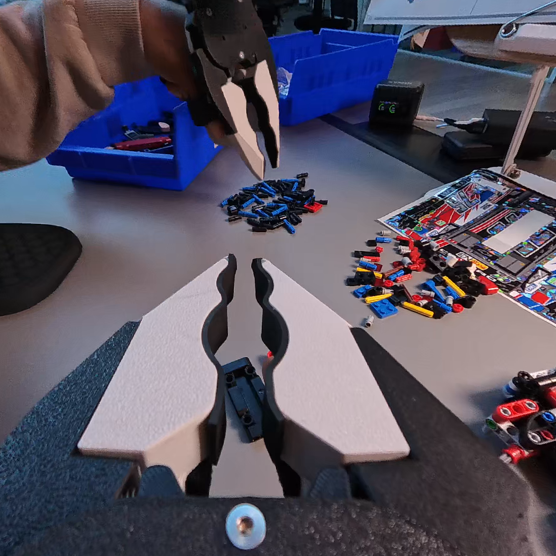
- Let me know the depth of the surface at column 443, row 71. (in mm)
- 3834 millimeters
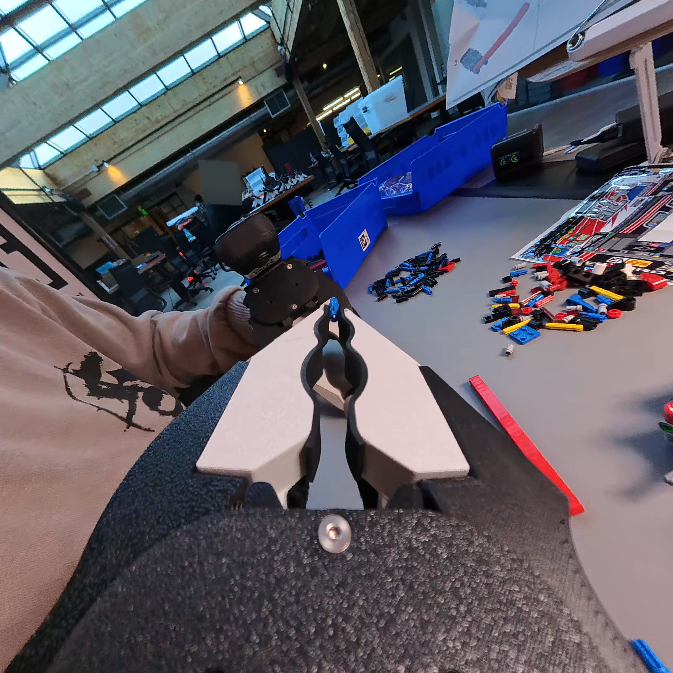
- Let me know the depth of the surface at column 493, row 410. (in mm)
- 195 millimeters
